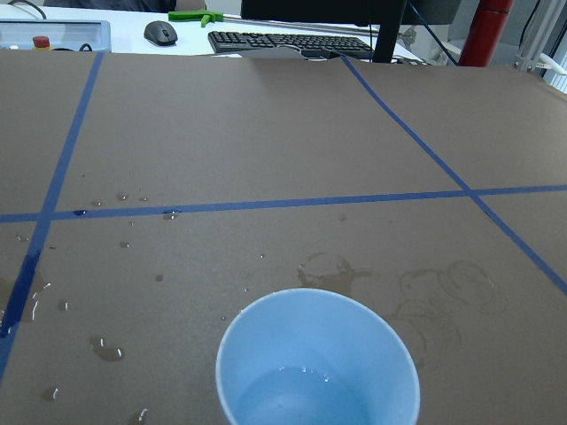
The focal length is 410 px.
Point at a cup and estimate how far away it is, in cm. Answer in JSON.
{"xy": [307, 356], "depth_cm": 20.4}
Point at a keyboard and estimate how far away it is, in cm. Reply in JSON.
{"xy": [314, 46], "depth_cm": 105.8}
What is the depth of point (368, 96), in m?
0.609
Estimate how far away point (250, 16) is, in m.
0.755
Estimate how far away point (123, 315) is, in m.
0.260
